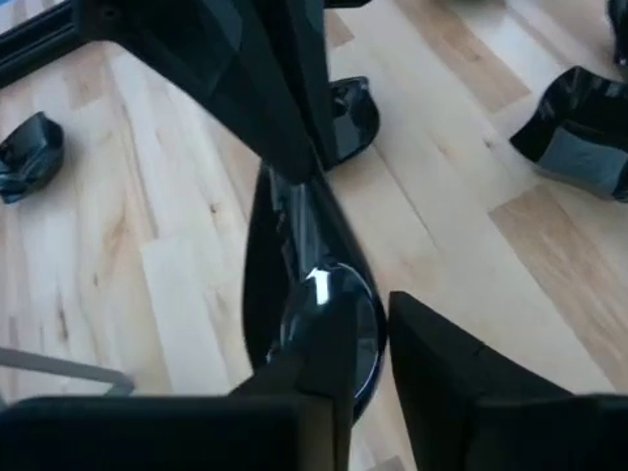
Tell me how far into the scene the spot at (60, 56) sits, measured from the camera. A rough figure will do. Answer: 0.54 m
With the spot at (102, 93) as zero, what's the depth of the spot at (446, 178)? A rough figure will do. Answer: -0.16 m
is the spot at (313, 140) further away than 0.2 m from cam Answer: No
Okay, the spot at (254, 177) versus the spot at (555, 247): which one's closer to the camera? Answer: The spot at (555, 247)
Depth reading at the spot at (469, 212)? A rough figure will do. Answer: 0.30 m
